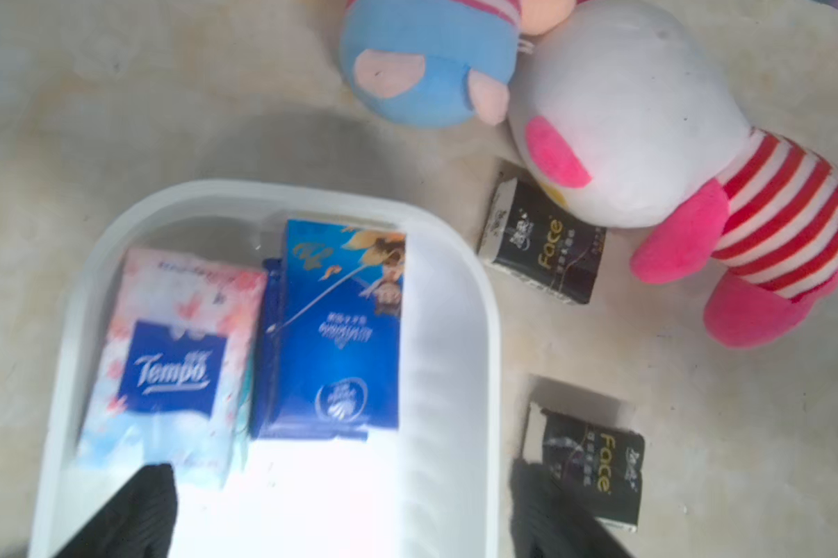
### Using pixel coordinates with the origin at the top-left corner, does the black packet located at x=541, y=245 have a larger x value than the pink-and-white packet located at x=173, y=359?
yes

### If this image were shown on a transparent display and viewed from its front, is the pink-and-white packet located at x=173, y=359 to the right or left of the black packet located at x=541, y=245?
left

### If you moved straight from the lens to each object at the same pace, which trip, to the pink-and-white packet located at x=173, y=359 or the black packet located at x=541, y=245, would be quicker?
the pink-and-white packet

